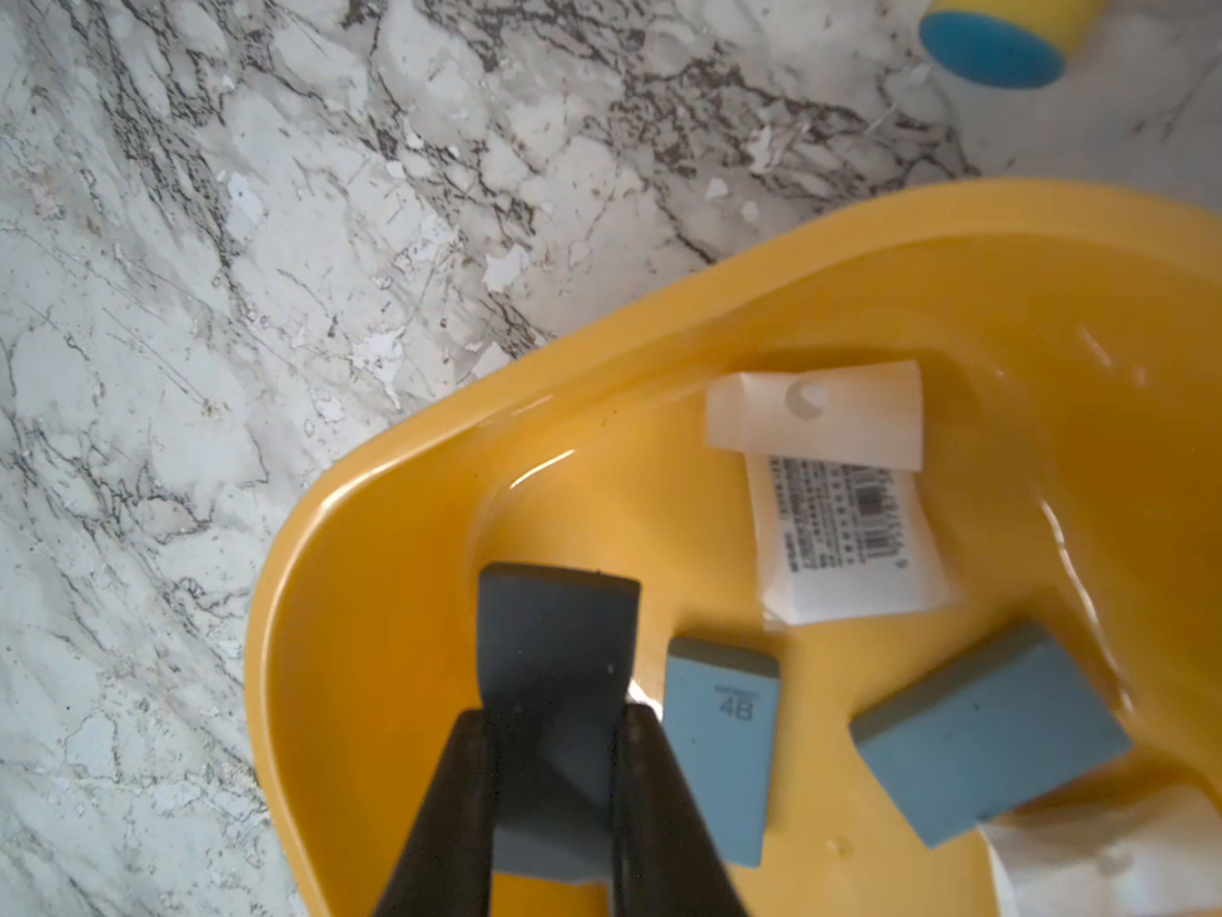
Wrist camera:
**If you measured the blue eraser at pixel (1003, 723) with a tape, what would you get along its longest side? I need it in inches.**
It measures roughly 1.7 in.

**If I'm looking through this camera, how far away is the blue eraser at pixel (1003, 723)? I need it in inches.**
Roughly 4.9 in.

